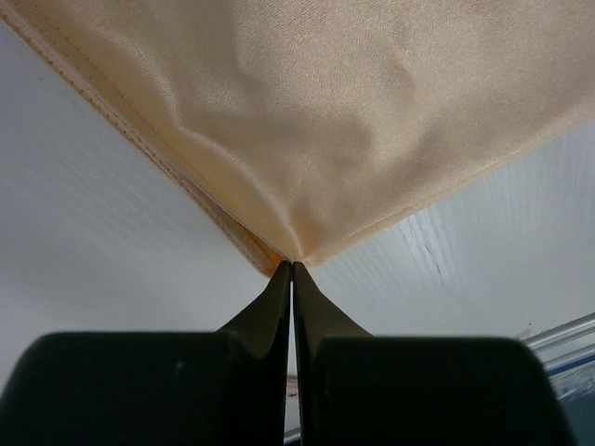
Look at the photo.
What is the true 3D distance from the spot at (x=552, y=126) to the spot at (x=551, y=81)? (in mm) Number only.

22

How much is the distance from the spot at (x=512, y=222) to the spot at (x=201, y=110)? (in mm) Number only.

159

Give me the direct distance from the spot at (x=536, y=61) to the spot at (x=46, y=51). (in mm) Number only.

157

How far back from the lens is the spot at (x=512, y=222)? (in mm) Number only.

185

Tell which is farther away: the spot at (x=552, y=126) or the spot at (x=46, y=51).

spot at (x=552, y=126)

